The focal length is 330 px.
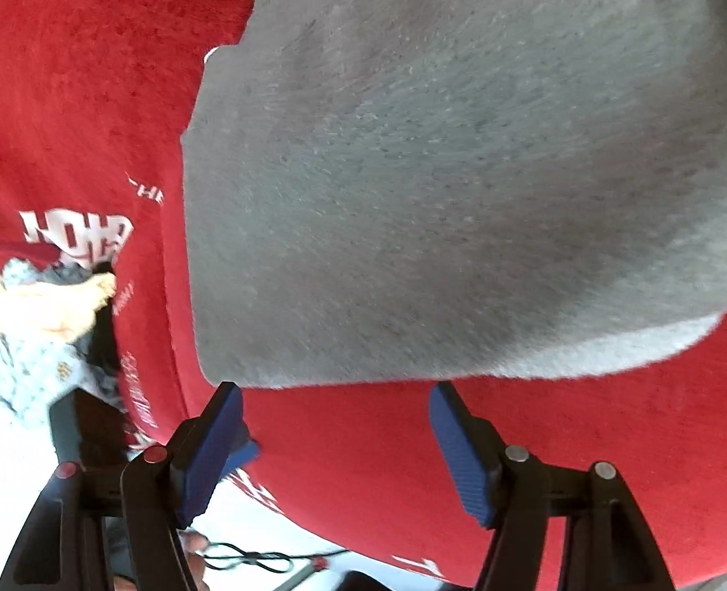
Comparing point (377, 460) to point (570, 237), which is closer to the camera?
point (570, 237)

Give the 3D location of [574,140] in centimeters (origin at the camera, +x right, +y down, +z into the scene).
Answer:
(7.2, -5.1, 8.5)

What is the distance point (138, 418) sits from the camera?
0.732m

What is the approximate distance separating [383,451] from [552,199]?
0.147m

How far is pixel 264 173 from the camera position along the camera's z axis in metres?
0.176

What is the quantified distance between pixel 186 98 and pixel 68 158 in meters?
0.236

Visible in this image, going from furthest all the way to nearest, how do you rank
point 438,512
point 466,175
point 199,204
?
point 199,204 → point 438,512 → point 466,175

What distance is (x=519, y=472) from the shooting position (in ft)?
0.216

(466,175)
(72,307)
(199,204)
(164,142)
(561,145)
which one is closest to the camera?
(561,145)

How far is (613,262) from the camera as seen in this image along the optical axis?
0.084m

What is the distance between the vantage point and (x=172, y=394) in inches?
19.46

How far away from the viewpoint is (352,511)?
20.0 cm

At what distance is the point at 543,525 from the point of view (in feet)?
0.158

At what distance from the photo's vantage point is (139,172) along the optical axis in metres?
0.379

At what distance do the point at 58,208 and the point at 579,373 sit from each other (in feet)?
2.443

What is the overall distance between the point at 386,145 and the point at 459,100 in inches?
1.47

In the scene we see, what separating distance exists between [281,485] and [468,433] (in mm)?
240

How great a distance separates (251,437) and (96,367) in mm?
808

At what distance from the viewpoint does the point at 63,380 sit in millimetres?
622

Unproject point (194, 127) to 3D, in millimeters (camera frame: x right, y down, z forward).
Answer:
(-138, -142, 224)

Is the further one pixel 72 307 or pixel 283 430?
pixel 72 307

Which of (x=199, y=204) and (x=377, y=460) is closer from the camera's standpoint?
(x=377, y=460)

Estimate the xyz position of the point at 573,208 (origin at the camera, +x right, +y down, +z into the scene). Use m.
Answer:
(0.070, -0.028, 0.091)
